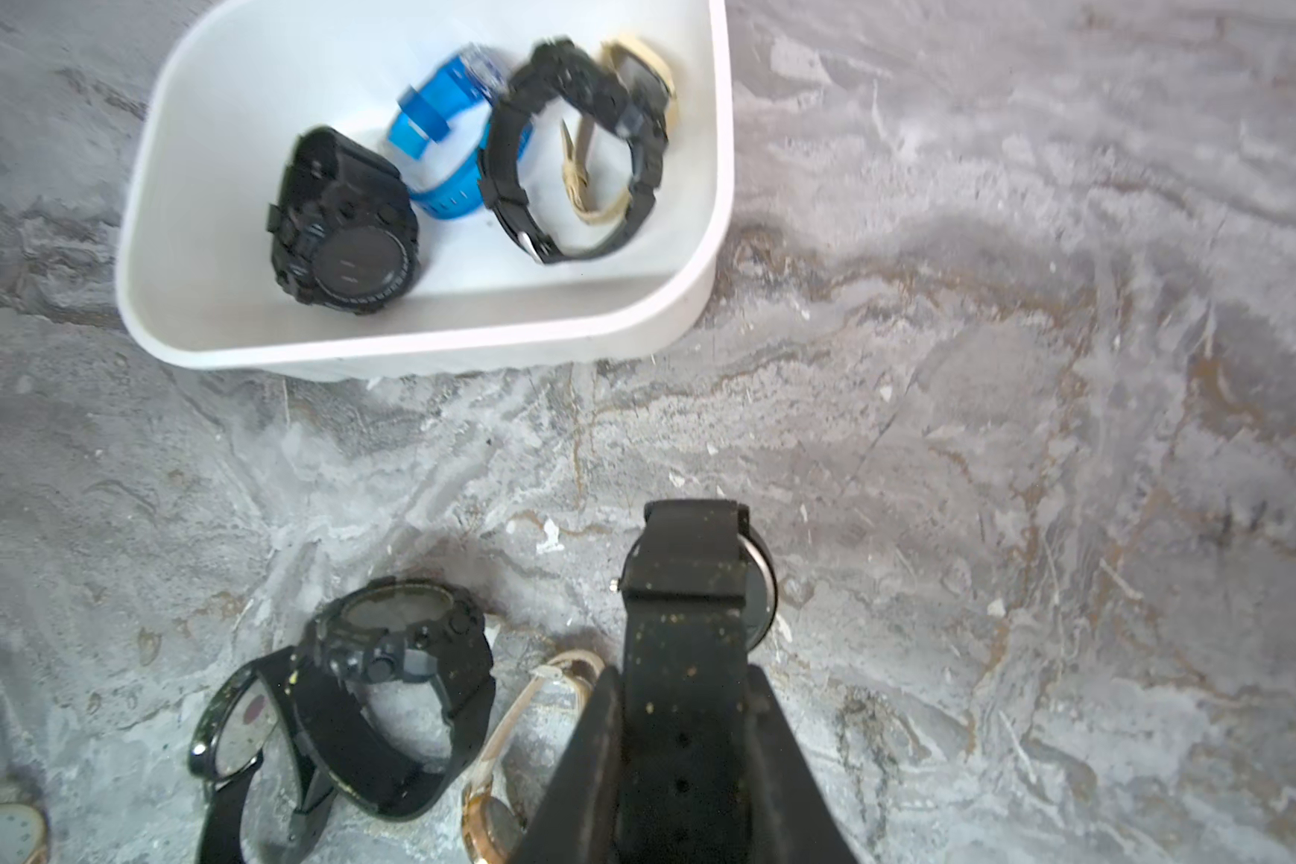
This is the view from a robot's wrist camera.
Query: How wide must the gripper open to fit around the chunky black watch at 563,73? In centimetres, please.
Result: 7.8 cm
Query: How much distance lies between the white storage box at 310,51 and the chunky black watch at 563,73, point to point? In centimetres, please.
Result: 15.1 cm
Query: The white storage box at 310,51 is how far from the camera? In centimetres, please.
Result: 24.4 cm
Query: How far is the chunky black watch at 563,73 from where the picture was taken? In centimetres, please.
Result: 19.3 cm
